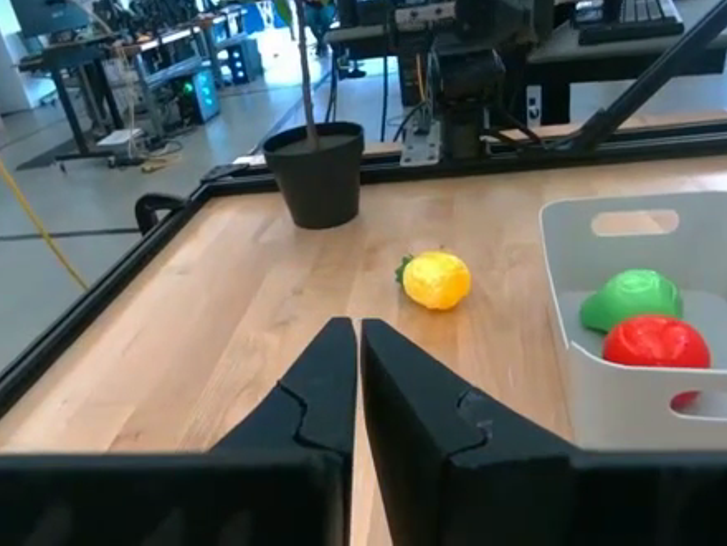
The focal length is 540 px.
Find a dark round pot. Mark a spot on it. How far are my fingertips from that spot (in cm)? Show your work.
Where the fingertips would meet: at (361, 347), depth ~ 11.0 cm
Dark round pot: at (316, 174), depth ~ 58.8 cm
Ahead = object depth - fingertip depth = 58.8 - 11.0 = 47.8 cm
Right of the fingertips ~ -0.5 cm
Down from the fingertips ~ -10.5 cm
Distance = sqrt(ahead**2 + right**2 + down**2) = sqrt(47.8**2 + (-0.5)**2 + (-10.5)**2) = 48.9 cm
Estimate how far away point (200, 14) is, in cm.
517.6
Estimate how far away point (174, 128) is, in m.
4.960
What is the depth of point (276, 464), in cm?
3.5
